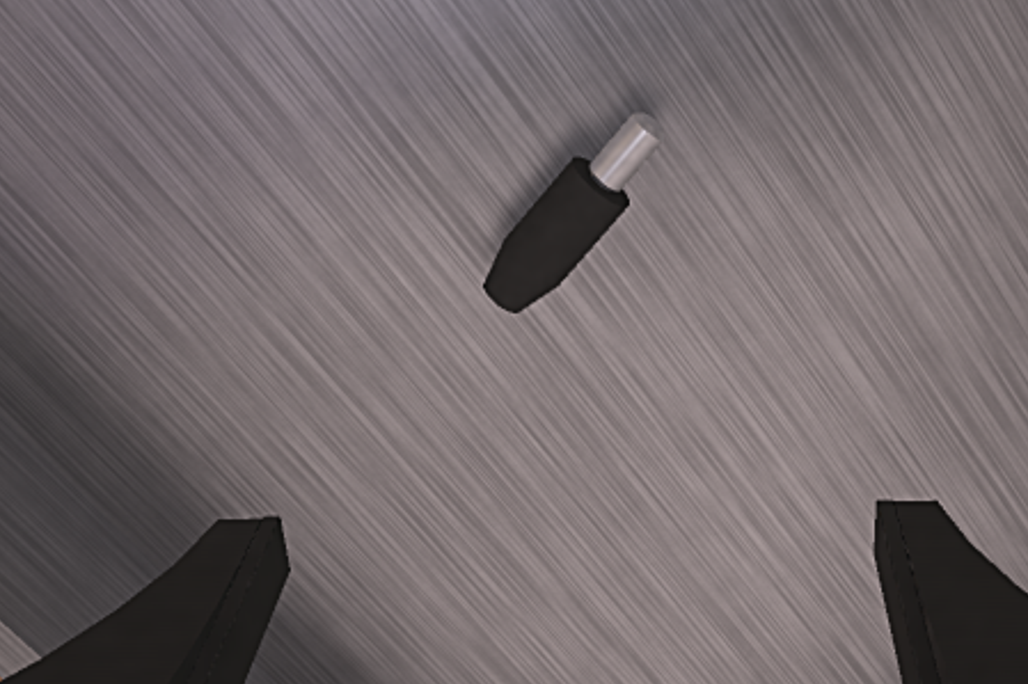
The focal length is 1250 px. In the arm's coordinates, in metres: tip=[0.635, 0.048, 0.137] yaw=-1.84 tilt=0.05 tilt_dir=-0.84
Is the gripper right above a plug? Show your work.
Plug: at (571, 218)
Where the gripper would land: (601, 232)
Error right in the image ≈ -0.004 m
Error up in the image ≈ 0.007 m
Image right, in the arm's axes = (cos(yaw), sin(yaw)) = (cos(-1.84), sin(-1.84)) = (-0.266, -0.964)
Image up, in the arm's axes = (-sin(yaw), cos(yaw)) = (0.964, -0.266)
Move = error right · image right + error up · image up = -0.004 · (-0.266, -0.964) + 0.007 · (0.964, -0.266) = (0.008, 0.002) m
Target = tip + move = (0.635, 0.048) + (0.008, 0.002) = (0.643, 0.050) m
Distance to move = √(0.008² + 0.002²) = 0.008 m
Lined up (within 0.02 m)? 0.008 < 0.02, so yes
